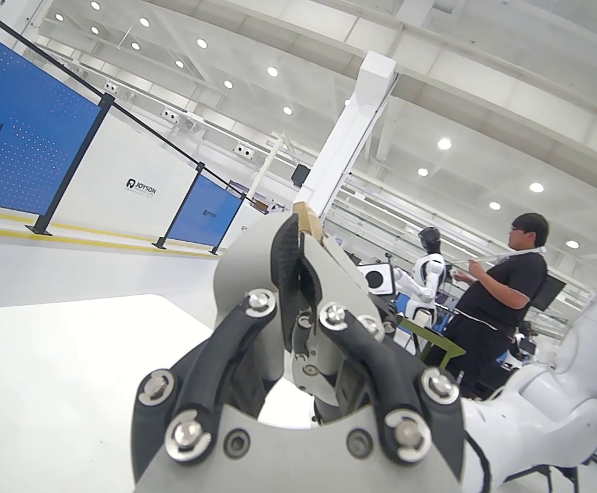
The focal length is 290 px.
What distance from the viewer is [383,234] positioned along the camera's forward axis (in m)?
6.46

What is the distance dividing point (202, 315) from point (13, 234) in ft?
4.42

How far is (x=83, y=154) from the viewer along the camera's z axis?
7.111ft

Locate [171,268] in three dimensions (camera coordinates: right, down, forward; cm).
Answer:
(-128.8, 22.3, 295.1)

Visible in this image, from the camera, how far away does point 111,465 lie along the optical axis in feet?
0.94

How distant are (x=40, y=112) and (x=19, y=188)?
1.747 feet

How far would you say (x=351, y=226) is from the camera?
6.55 metres

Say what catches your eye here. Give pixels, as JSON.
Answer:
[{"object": "padlock", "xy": [308, 219]}]

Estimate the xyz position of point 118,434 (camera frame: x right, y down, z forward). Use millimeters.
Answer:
(-204, 212, 321)

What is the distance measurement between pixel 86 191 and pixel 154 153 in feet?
2.37

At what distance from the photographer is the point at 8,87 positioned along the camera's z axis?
153.5cm

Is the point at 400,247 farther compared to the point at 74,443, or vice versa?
the point at 400,247

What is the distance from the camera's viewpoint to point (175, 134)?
660.5cm

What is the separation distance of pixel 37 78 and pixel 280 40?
4340 millimetres

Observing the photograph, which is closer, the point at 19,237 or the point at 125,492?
the point at 125,492

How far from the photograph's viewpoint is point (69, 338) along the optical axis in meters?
0.42

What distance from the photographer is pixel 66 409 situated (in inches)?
12.39
